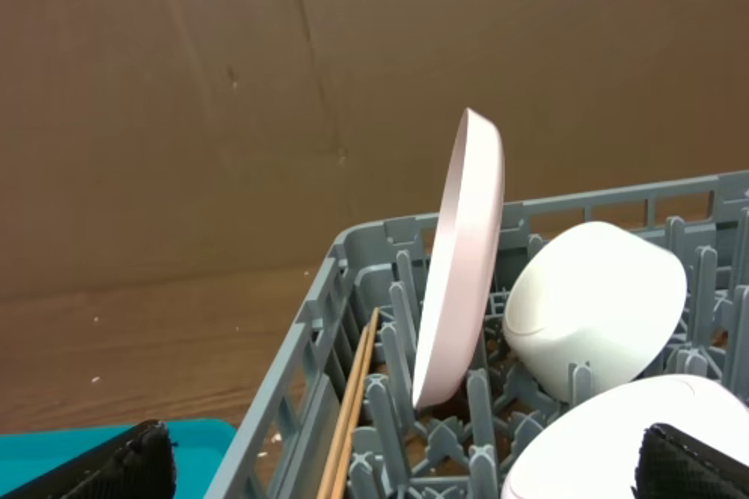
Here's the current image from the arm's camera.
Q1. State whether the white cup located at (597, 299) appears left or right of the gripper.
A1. My answer: right.

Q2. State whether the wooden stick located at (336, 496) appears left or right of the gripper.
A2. My answer: left.

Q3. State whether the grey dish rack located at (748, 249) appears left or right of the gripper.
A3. My answer: right.

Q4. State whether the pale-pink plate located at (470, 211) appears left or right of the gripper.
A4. My answer: right.

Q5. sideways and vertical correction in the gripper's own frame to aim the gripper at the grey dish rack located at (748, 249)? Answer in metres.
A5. You'd move 0.262 m right and 0.069 m down.

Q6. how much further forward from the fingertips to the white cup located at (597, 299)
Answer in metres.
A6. Close to 0.166 m.

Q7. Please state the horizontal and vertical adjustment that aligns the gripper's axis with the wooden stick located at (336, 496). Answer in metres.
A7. Shift 0.039 m left and 0.164 m down.

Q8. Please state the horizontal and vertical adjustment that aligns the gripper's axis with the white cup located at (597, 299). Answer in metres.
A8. The gripper should go 0.105 m right and 0.055 m down.

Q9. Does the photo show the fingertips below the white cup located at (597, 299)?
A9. Yes.

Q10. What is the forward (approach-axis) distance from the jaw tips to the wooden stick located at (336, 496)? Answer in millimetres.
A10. I'd say 128 mm.

